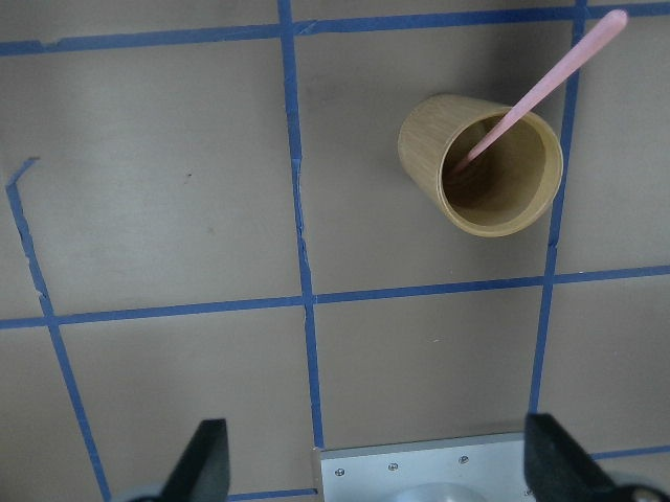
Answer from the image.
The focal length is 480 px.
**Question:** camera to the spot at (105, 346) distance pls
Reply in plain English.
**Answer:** The camera is 475mm from the spot at (105, 346).

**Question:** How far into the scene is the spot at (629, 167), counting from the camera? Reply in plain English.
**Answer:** 442mm from the camera.

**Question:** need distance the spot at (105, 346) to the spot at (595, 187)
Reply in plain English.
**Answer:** Approximately 492mm.

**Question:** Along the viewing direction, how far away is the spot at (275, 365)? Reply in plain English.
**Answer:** 496mm.

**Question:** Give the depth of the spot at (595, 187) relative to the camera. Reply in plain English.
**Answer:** About 447mm from the camera.

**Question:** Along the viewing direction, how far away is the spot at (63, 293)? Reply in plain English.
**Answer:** Somewhere near 452mm.

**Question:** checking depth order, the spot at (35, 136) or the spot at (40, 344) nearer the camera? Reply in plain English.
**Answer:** The spot at (35, 136) is closer to the camera.

